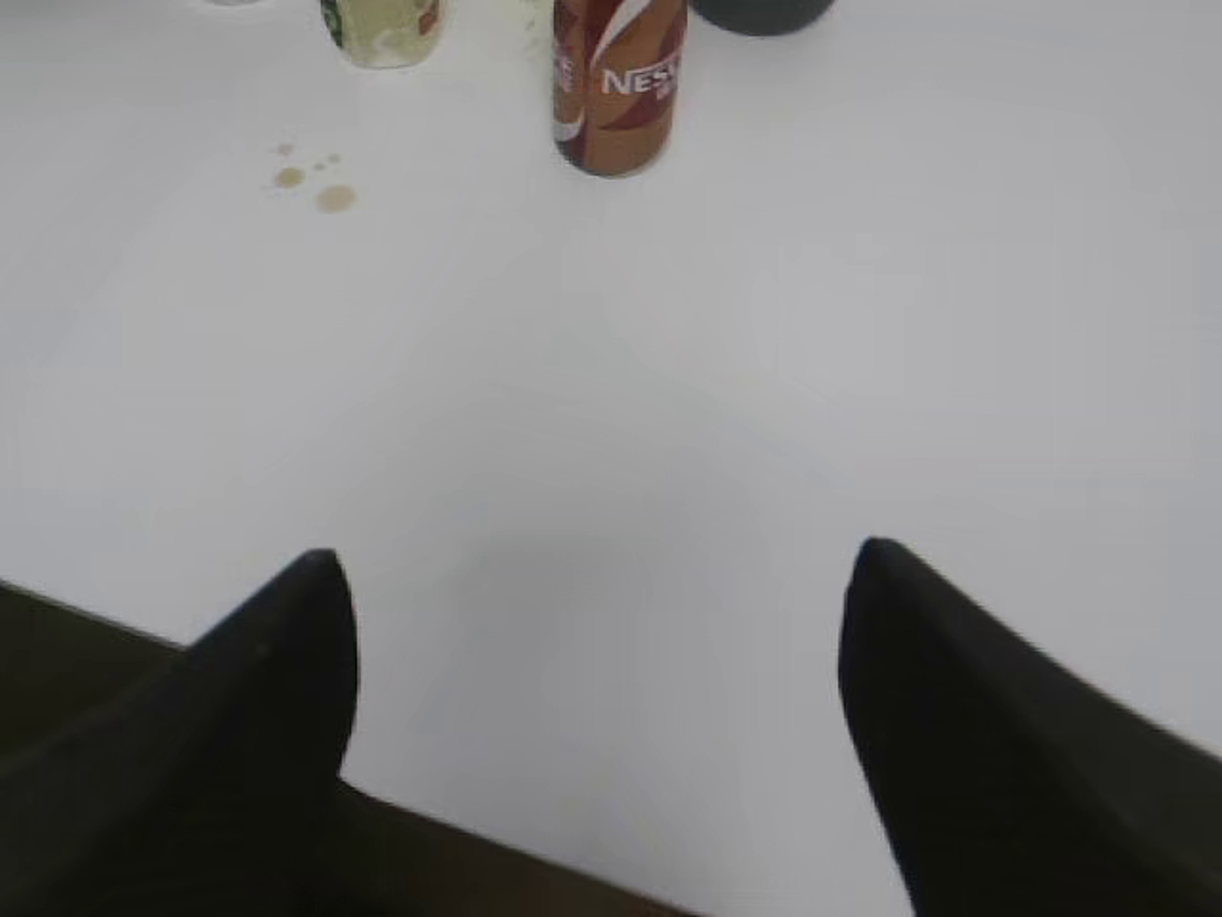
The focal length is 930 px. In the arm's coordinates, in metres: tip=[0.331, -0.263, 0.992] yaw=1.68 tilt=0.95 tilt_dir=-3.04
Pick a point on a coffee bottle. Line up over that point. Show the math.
Coffee bottle: pixel (617, 46)
Where the gripper would land: (592, 828)
Offset right in the image ≈ 0.011 m
Offset up in the image ≈ 0.280 m
Image right, in the arm's axes = (cos(yaw), sin(yaw)) = (cos(1.68), sin(1.68)) = (-0.109, 0.994)
Image up, in the arm's axes = (-sin(yaw), cos(yaw)) = (-0.994, -0.109)
Move = offset right * image right + offset up * image up = 0.011 * (-0.109, 0.994) + 0.280 * (-0.994, -0.109) = (-0.280, -0.020) m
New position = tip + move = (0.331, -0.263) + (-0.280, -0.020) = (0.051, -0.283) m
Length of the move = sqrt((-0.280)^2 + (-0.020)^2) = 0.281 m
Lined up already (within 0.02 m)? 0.281 >= 0.02, so no
